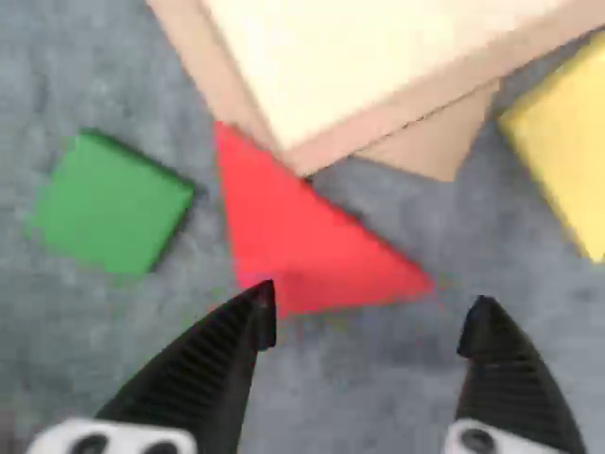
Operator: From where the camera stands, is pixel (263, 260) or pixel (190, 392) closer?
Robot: pixel (190, 392)
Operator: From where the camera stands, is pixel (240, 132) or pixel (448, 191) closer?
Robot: pixel (240, 132)
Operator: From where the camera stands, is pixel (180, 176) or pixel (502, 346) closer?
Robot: pixel (502, 346)
